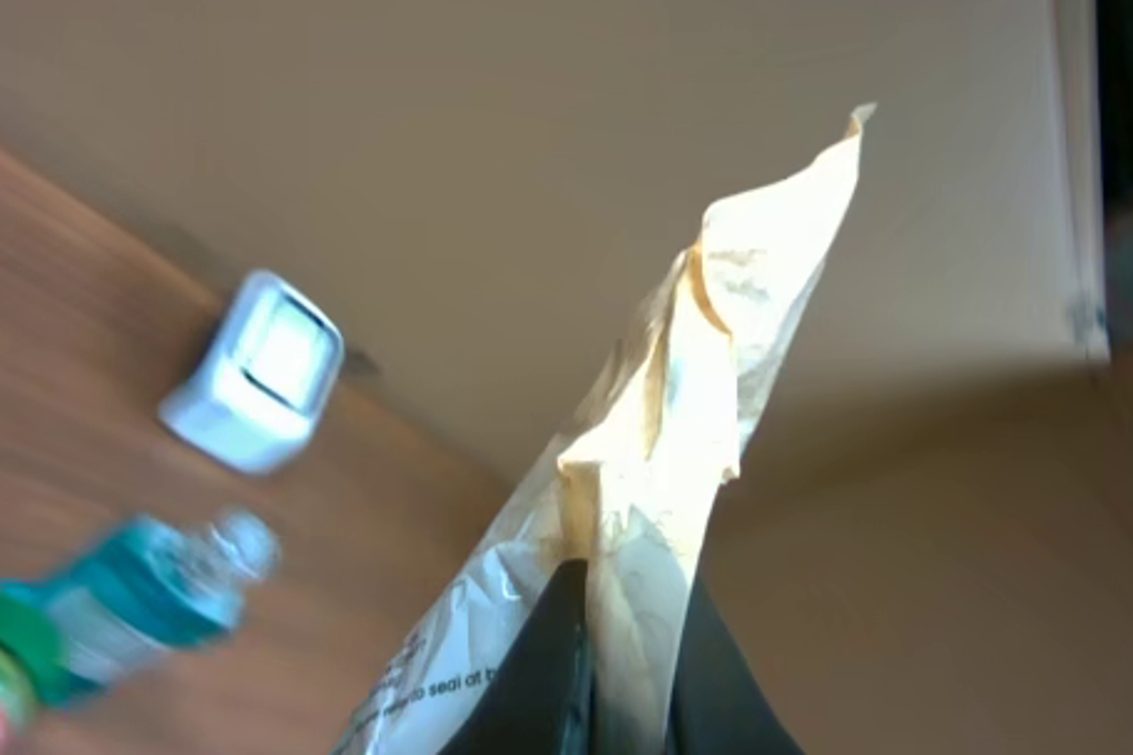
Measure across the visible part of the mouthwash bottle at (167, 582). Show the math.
Real size ≈ 12.1 cm
Opposite edges: (60, 631), (274, 535)
Apparent size = √((274 − 60)² + (631 − 535)²) = 235 px
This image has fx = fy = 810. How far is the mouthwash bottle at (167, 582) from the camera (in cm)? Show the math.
Distance from the camera = focal length × real size / apparent size = 810 × 12.1 / 235 = 41.7 cm
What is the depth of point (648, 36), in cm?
60.7
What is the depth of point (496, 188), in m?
0.684
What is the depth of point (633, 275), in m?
0.783
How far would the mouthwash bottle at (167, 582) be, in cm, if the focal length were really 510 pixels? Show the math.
Distance from the camera = focal length × real size / apparent size = 510 × 12.1 / 235 = 26.3 cm
